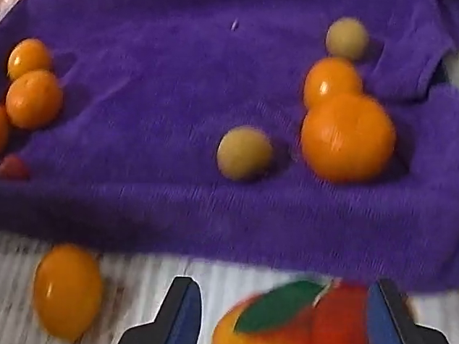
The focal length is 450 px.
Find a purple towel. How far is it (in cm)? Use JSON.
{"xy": [157, 205], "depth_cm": 17.6}
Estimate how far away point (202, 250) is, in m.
0.19
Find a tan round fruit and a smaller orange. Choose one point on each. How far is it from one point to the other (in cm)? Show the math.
Tan round fruit: pixel (244, 152), depth: about 20.5 cm
Smaller orange: pixel (331, 82), depth: about 21.8 cm
Difference across the image: about 5.5 cm
Depth difference = 21.8 - 20.5 = 1.3 cm
Total distance = sqrt(difference across the image^2 + depth difference^2) = sqrt(5.5^2 + 1.3^2) = 5.7 cm
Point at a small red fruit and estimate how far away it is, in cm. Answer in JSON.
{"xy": [11, 168], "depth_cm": 21.3}
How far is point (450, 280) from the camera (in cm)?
17.2
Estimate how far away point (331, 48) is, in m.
0.26
